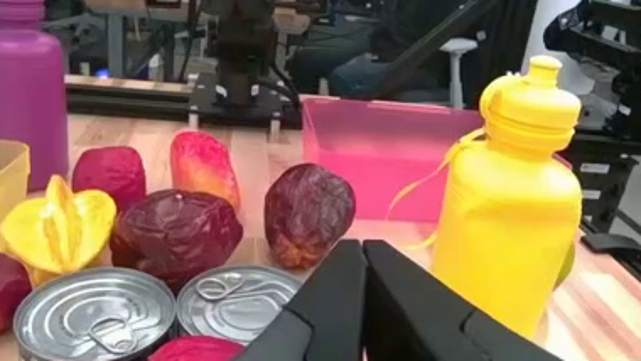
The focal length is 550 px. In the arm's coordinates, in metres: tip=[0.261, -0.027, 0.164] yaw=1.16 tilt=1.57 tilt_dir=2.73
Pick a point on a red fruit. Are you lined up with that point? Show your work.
Red fruit: pixel (309, 206)
Going straight down, the gripper lands: below the image
Error right in the image ≈ -0.005 m
Error up in the image ≈ 0.280 m
Image right, in the arm's axes = (cos(yaw), sin(yaw)) = (cos(1.16), sin(1.16)) = (0.399, 0.917)
Image up, in the arm's axes = (-sin(yaw), cos(yaw)) = (-0.917, 0.399)
Move = error right × image right + error up × image up = -0.005 × (0.399, 0.917) + 0.280 × (-0.917, 0.399) = (-0.259, 0.107) m
Goal = tip + move = (0.261, -0.027) + (-0.259, 0.107) = (0.002, 0.080) m
Distance to move = √((-0.259)² + 0.107²) = 0.280 m
Lined up (within 0.02 m)? 0.280 ≥ 0.02, so no
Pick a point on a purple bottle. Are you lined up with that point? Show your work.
Purple bottle: pixel (17, 54)
Going straight down, the gripper lands: below the image
Error right in the image ≈ -0.257 m
Error up in the image ≈ 0.356 m
Image right, in the arm's axes = (cos(yaw), sin(yaw)) = (cos(1.16), sin(1.16)) = (0.399, 0.917)
Image up, in the arm's axes = (-sin(yaw), cos(yaw)) = (-0.917, 0.399)
Move = error right × image right + error up × image up = -0.257 × (0.399, 0.917) + 0.356 × (-0.917, 0.399) = (-0.429, -0.094) m
Goal = tip + move = (0.261, -0.027) + (-0.429, -0.094) = (-0.168, -0.121) m
Distance to move = √((-0.429)² + (-0.094)²) = 0.439 m
Lined up (within 0.02 m)? 0.439 ≥ 0.02, so no
